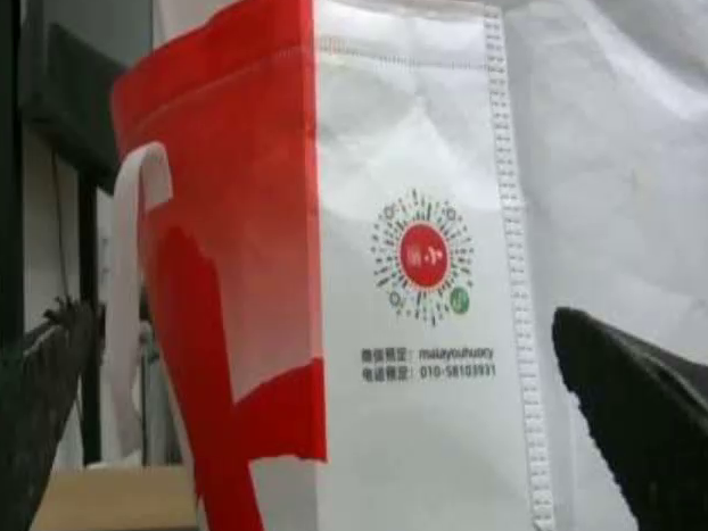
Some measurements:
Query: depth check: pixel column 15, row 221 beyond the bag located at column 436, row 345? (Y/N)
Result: Y
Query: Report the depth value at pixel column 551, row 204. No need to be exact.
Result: 261 mm
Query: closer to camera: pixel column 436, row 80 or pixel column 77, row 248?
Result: pixel column 436, row 80
